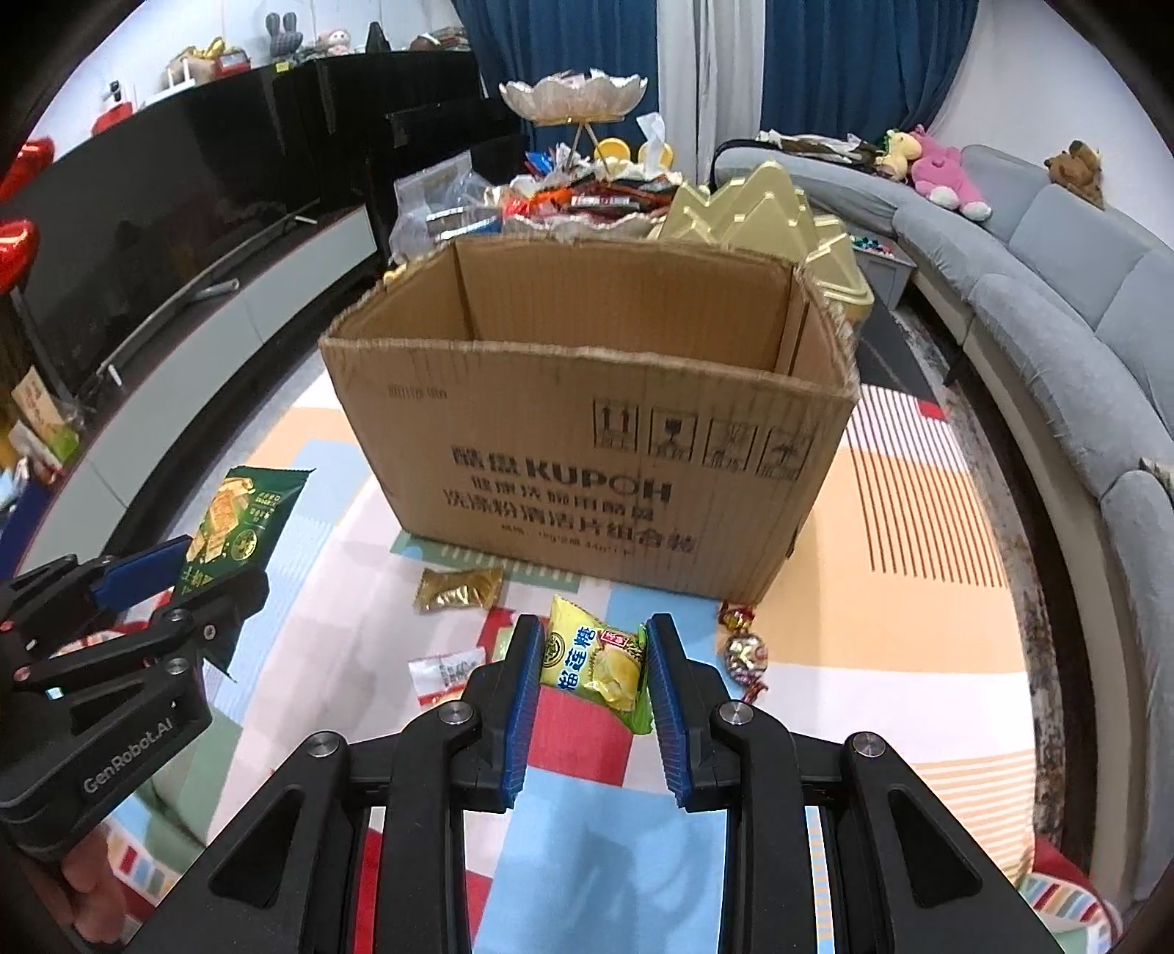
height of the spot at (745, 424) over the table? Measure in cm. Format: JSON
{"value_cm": 13.3}
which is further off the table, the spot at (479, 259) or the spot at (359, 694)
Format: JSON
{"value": "spot at (479, 259)"}
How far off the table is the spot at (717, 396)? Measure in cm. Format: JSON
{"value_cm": 14.3}
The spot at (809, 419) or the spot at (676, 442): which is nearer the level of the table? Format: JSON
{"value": "spot at (676, 442)"}
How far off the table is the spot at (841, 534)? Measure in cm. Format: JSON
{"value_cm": 0.0}
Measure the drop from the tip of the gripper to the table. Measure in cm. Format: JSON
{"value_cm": 11.0}
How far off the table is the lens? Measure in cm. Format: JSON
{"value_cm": 23.4}
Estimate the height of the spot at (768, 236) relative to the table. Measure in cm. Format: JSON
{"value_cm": 12.8}
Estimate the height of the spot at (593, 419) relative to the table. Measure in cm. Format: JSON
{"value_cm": 12.4}
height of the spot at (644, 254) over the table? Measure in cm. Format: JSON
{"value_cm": 13.6}
